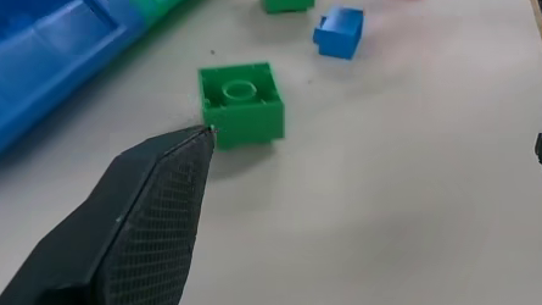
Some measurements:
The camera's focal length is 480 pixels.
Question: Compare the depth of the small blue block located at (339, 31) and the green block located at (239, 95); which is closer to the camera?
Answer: The green block.

